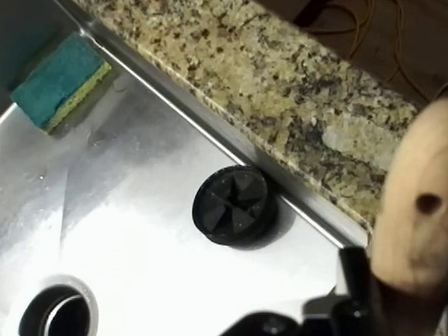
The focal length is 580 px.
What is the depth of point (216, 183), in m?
0.584
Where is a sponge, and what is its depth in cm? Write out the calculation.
Location: (62, 78)
Edge pixels: (27, 114), (93, 48)
Apparent size = √((93 - 27)² + (114 - 48)²) = 93 px
True size ≈ 11.0 cm
Distance = focal length × true size / apparent size = 580 × 11.0 / 93 = 68.6 cm
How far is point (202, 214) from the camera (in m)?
0.575
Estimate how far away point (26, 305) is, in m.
0.638
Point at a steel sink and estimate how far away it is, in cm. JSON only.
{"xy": [133, 296], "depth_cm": 60.7}
